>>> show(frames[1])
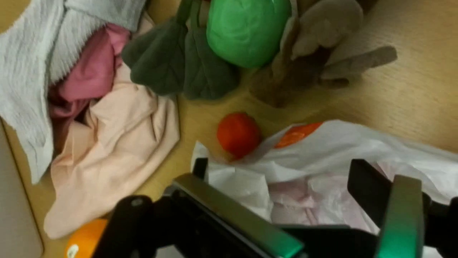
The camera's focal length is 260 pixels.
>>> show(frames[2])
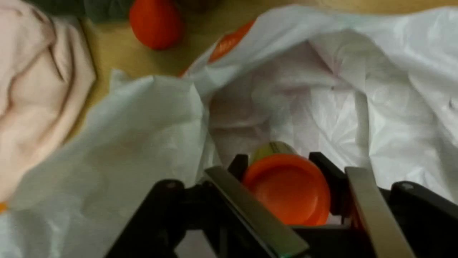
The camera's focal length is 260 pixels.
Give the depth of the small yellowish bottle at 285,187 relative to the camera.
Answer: approximately 12.6 centimetres
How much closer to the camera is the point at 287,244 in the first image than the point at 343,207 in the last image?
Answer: 5.6 centimetres
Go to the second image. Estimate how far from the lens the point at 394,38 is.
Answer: approximately 16.3 centimetres
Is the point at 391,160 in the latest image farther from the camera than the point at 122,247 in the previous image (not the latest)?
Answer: yep
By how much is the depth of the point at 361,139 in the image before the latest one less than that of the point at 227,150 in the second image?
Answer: 4.1 centimetres
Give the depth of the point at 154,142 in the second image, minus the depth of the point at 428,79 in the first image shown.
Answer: -5.3 centimetres
